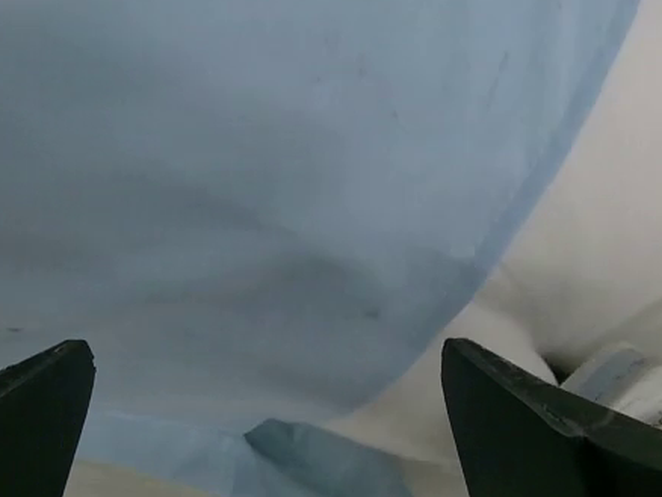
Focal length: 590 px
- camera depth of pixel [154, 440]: 0.28 m.
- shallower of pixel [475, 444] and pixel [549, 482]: Pixel [549, 482].
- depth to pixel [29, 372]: 0.11 m.
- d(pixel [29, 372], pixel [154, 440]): 0.18 m.
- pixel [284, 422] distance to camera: 0.31 m.
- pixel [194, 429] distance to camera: 0.29 m.
